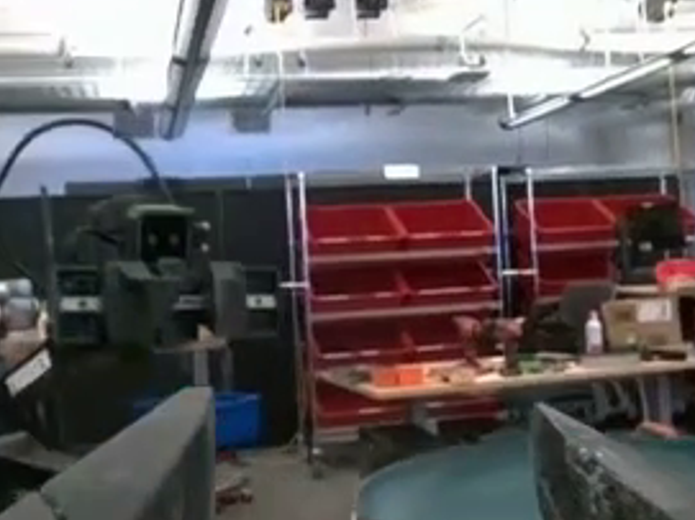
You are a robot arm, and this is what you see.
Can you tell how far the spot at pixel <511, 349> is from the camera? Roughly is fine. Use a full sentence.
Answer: The distance between the lens and the spot at pixel <511, 349> is 3.4 m.
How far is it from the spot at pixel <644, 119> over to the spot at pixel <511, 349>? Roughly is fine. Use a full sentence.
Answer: The 3D distance between the spot at pixel <644, 119> and the spot at pixel <511, 349> comes to 2.7 m.
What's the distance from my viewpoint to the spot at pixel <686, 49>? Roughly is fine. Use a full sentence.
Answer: The estimated depth of the spot at pixel <686, 49> from the camera is 5.2 m.
